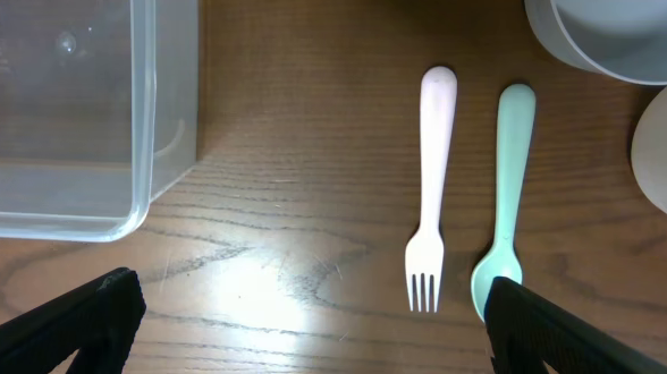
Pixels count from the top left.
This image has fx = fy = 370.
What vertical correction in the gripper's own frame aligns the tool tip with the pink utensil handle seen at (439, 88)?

Up by 2 cm

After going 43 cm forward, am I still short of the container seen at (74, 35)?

Nope

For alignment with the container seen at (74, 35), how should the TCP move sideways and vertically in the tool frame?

Left by 15 cm and up by 5 cm

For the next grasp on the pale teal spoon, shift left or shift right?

Right

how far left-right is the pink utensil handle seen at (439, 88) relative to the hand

Right by 8 cm

